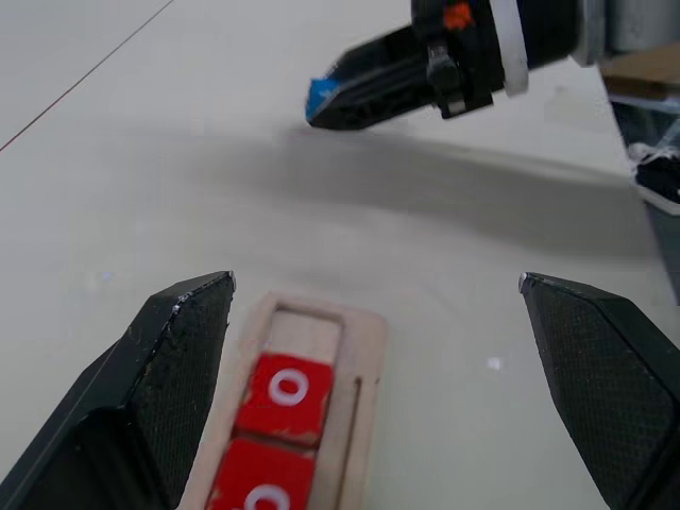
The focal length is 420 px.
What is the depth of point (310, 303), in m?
0.195
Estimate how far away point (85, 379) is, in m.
0.061
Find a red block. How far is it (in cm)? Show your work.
Location: (284, 406)
Opposite edges: (276, 437), (294, 357)
Size in pixels = √((294 - 276)² + (437 - 357)²) = 82 px
Real size ≈ 3.1 cm
Distance = focal length · real size / size in pixels = 420 · 3.1 / 82 = 15.9 cm
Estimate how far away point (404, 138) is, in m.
0.277
